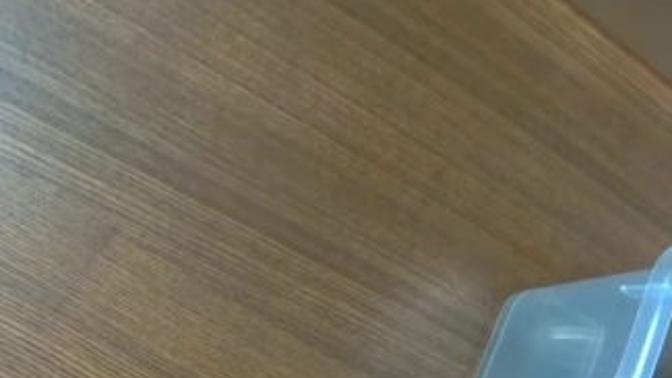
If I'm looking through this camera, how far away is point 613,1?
43.7 centimetres
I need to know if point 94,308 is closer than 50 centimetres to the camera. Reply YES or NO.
YES
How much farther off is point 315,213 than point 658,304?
10.2 centimetres
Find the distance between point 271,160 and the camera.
37.1 centimetres
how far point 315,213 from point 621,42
24.9 centimetres
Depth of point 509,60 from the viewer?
43.3 centimetres
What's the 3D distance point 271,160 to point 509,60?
17.1 centimetres
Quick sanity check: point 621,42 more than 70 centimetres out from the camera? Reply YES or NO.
NO
